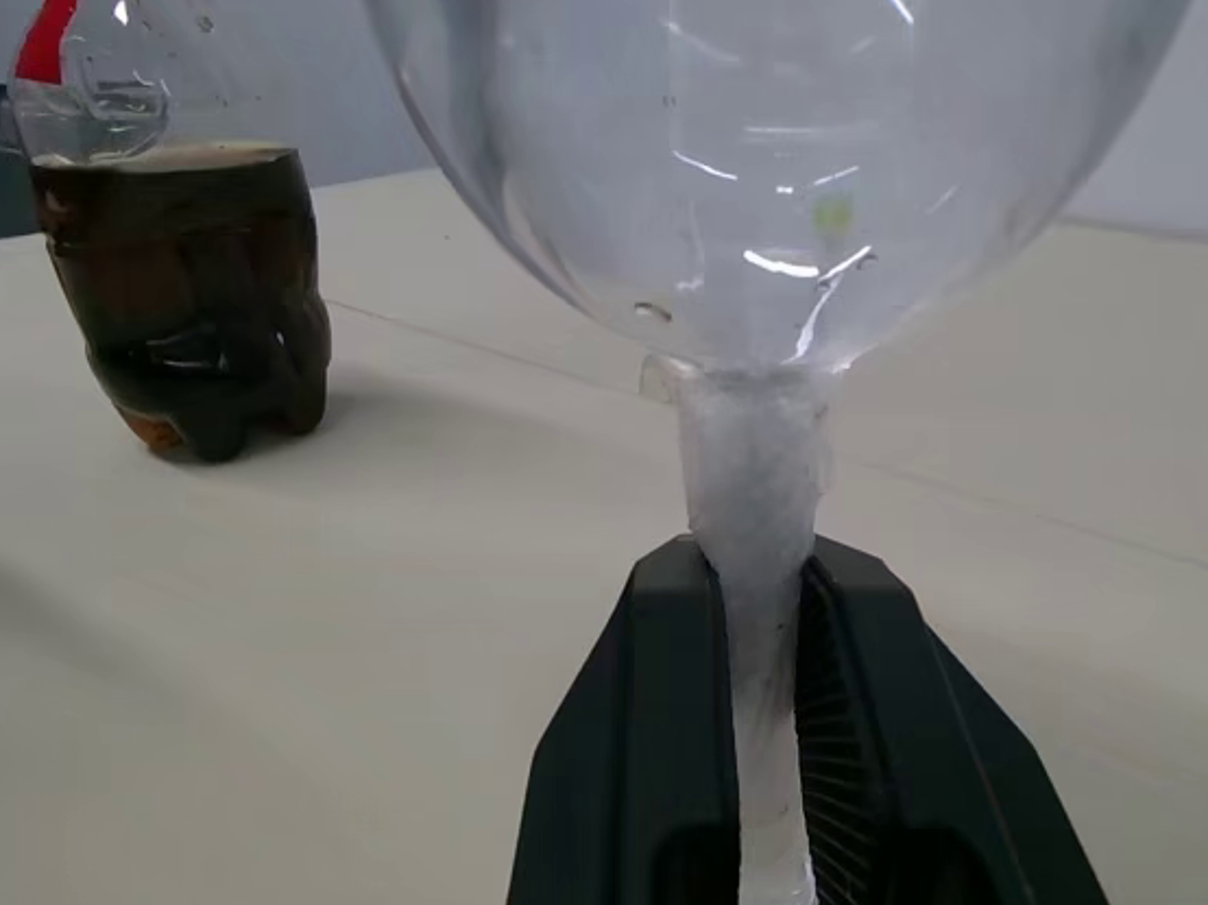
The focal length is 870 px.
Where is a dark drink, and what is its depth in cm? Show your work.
Pixel: (182, 249)
Edges: (167, 149), (209, 460)
Apparent size = sqrt((209 - 167)^2 + (460 - 149)^2) = 314 px
True size: about 9.6 cm
Distance = focal length * true size / apparent size = 870 * 9.6 / 314 = 26.6 cm
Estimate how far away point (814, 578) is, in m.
0.083
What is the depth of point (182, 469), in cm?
28.9
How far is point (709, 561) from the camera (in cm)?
8.6
